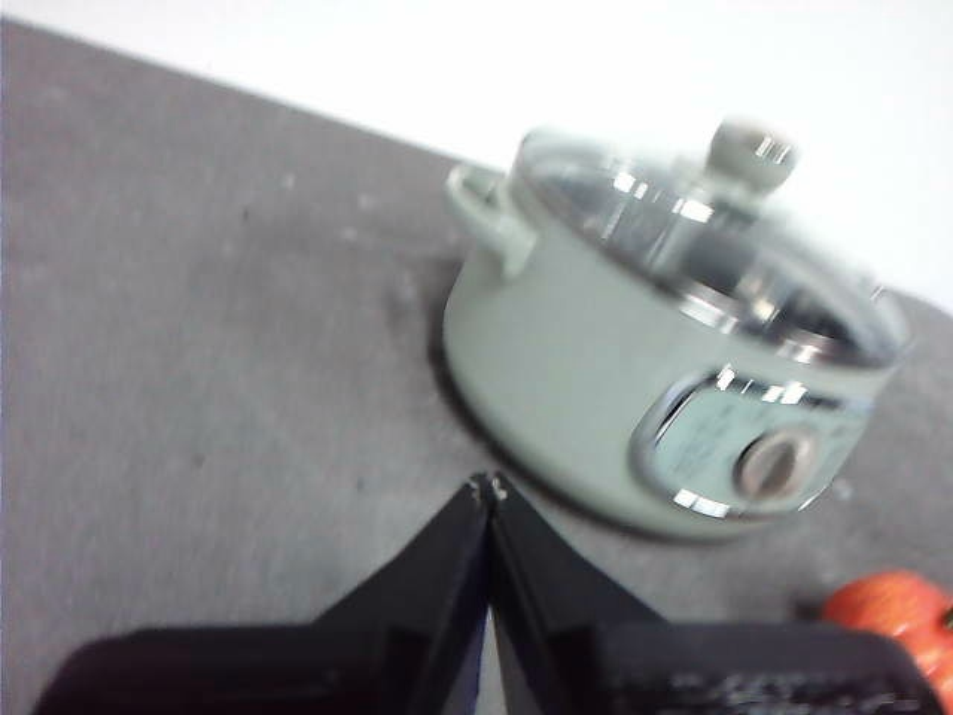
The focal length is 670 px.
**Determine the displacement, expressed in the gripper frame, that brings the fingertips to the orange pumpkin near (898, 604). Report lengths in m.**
0.200 to the right, 0.156 down, 0.153 forward

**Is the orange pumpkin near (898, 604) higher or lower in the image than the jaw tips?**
lower

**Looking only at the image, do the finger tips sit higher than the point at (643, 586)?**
yes

